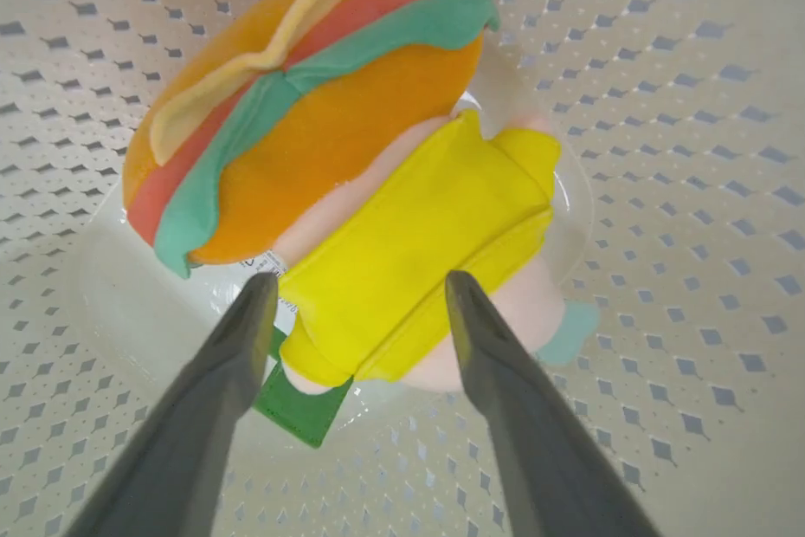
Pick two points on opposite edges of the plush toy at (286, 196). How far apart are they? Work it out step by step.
Real size ≈ 14.3 cm
Endpoints: (135, 230), (552, 137)
Apparent size = √((552 − 135)² + (230 − 137)²) = 427 px
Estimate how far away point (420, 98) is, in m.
0.12
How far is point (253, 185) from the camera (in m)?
0.12
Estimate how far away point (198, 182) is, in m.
0.12
